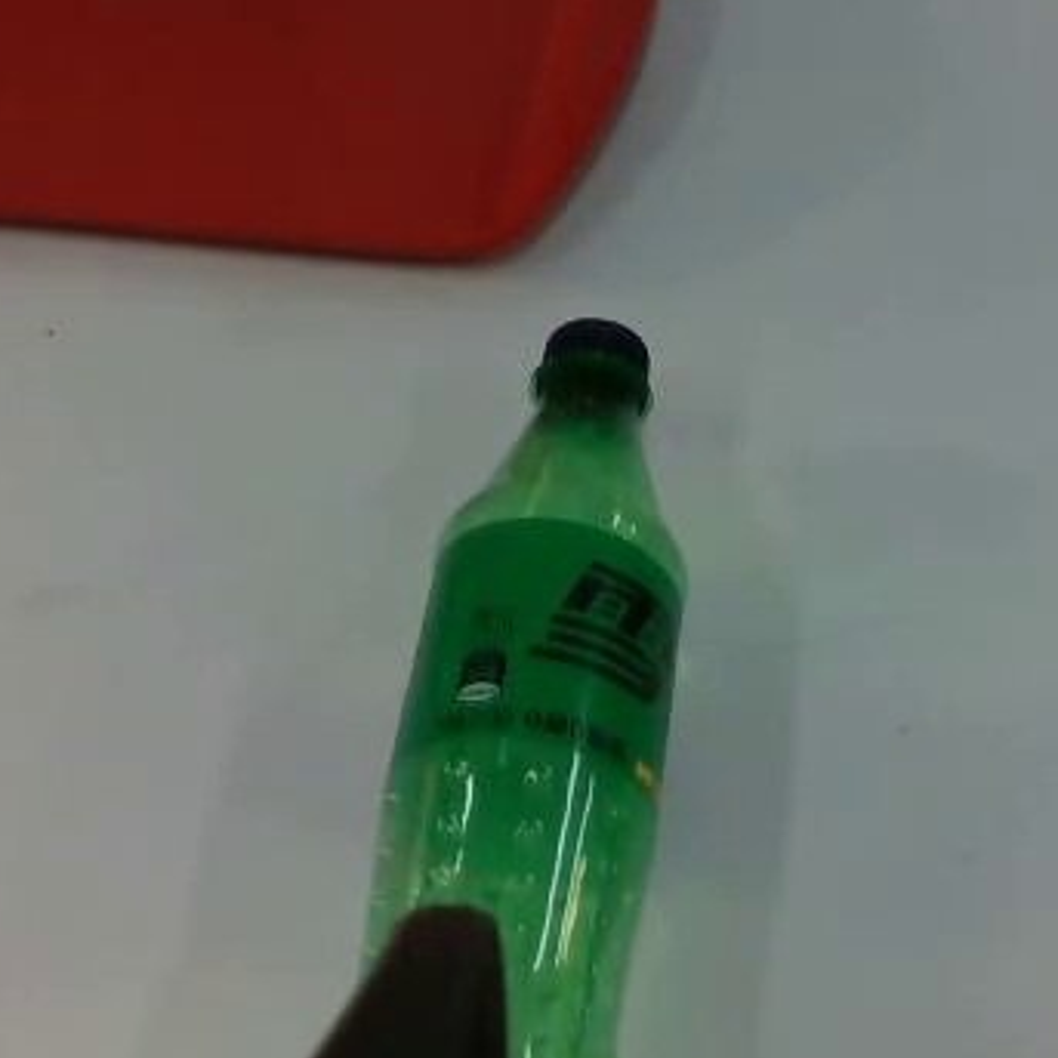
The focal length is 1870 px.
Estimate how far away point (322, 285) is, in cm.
56.6
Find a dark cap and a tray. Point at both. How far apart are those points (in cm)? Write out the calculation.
Dark cap: at (593, 365), depth ≈ 48.3 cm
Tray: at (134, 4), depth ≈ 65.2 cm
Offset across the image ≈ 21.0 cm
Depth offset = 65.2 - 48.3 = 16.9 cm
Straight-line distance = √(offset across the image² + depth offset²) = √(21.0² + 16.9²) = 27.0 cm
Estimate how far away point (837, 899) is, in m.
0.43
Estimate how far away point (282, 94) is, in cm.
62.0
